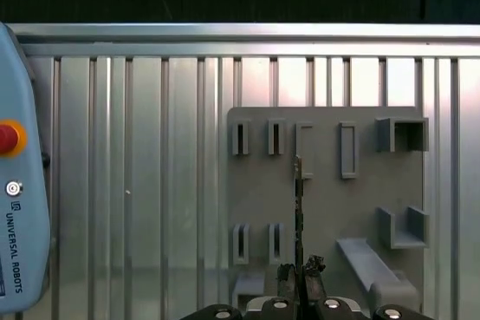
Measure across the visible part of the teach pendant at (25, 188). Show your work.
True size ≈ 25.0 cm
Opposite edges: (25, 59), (25, 310)
Apparent size = 310 − 59 = 251 px
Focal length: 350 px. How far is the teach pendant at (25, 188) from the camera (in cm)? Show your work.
Distance from the camera = focal length × true size ÷ apparent size = 350 × 25.0 ÷ 251 = 34.9 cm
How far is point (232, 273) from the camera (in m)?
0.364
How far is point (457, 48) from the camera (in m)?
0.372
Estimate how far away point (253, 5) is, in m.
1.163
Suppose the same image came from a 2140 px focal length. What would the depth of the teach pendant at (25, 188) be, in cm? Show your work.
Distance from the camera = focal length × true size ÷ apparent size = 2140 × 25.0 ÷ 251 = 213.1 cm
